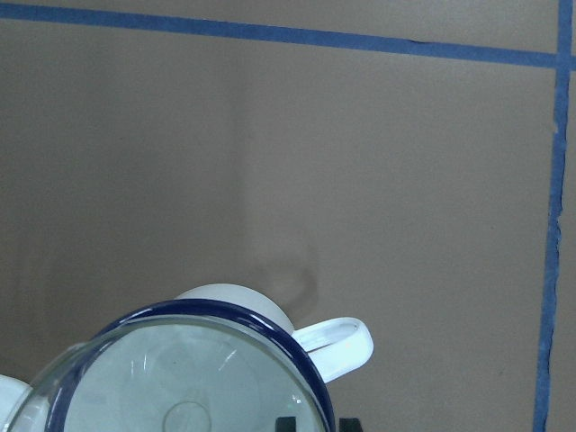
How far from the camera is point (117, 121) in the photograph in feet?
0.86

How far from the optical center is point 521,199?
0.891 feet

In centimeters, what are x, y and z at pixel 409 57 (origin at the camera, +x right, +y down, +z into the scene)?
(7.8, -10.4, 27.0)

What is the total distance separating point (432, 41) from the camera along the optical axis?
0.27 meters

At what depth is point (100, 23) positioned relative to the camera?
0.26 m

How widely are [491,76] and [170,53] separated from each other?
208 mm

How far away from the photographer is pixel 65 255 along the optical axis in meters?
0.26

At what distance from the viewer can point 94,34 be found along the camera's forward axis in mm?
263

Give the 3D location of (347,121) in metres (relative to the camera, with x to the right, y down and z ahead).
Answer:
(0.038, -0.061, 0.268)

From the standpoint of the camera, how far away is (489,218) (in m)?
0.27

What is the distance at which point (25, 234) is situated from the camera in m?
0.26

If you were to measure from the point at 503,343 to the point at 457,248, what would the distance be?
0.224ft

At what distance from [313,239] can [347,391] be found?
0.323ft

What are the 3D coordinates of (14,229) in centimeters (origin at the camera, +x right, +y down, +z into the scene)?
(-17.0, 0.7, 25.9)

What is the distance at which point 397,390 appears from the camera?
0.27 m

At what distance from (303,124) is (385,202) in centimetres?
7.3

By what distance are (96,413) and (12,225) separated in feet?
0.47

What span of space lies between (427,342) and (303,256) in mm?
96
